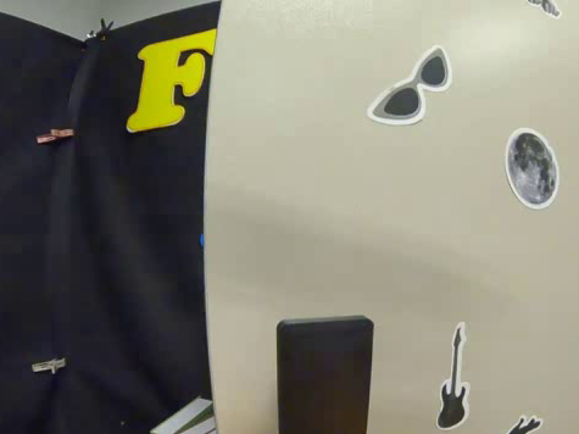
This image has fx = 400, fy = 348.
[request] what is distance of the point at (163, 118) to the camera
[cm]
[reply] 85.4 cm.
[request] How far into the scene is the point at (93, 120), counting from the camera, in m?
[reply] 0.914 m.
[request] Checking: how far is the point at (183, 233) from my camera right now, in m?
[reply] 0.815 m.
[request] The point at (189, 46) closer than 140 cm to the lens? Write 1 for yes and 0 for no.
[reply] 1
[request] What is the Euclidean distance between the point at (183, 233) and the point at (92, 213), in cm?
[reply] 26.0 cm.
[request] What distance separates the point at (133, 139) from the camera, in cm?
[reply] 87.2 cm.
